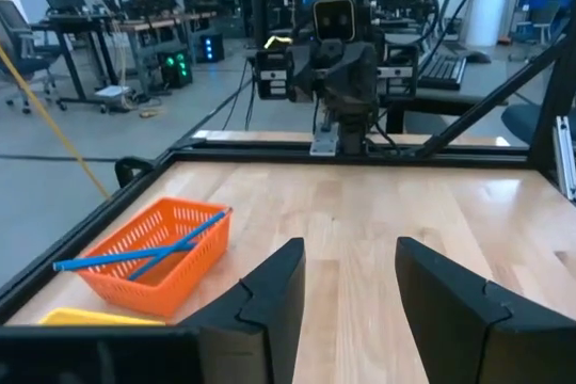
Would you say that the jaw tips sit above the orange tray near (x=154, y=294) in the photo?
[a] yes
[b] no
[a] yes

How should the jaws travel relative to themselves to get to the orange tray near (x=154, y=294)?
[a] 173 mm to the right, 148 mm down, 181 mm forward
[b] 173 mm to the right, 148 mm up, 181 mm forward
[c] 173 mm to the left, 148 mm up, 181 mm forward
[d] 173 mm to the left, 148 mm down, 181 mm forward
[d] 173 mm to the left, 148 mm down, 181 mm forward

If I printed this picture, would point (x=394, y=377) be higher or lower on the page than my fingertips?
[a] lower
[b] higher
[a] lower

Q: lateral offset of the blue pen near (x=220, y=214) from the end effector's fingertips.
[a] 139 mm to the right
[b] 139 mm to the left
[b] 139 mm to the left

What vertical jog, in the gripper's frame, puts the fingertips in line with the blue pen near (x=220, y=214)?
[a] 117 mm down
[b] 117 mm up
[a] 117 mm down

